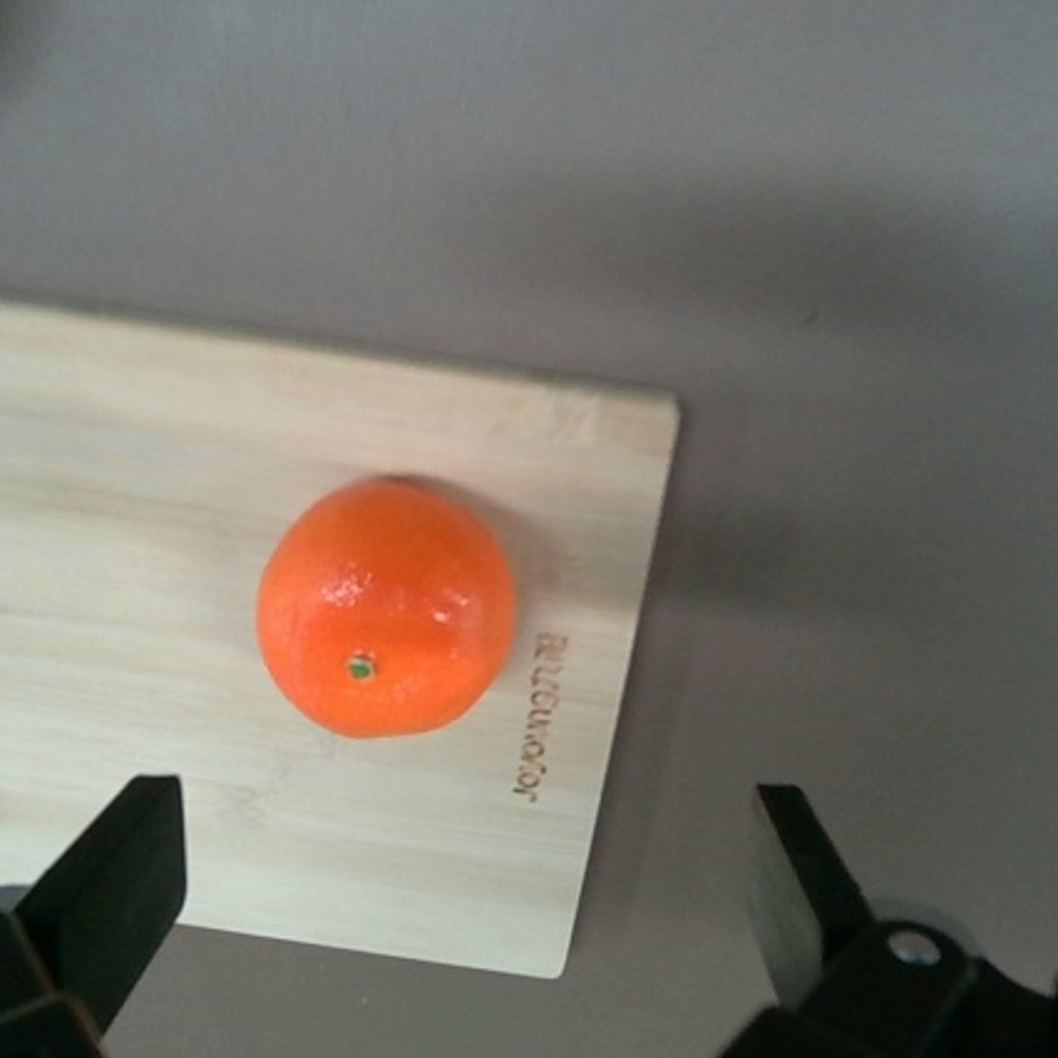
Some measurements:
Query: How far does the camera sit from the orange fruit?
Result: ~26.2 cm
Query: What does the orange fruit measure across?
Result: ~7.3 cm
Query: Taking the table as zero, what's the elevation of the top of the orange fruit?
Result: ~6.9 cm
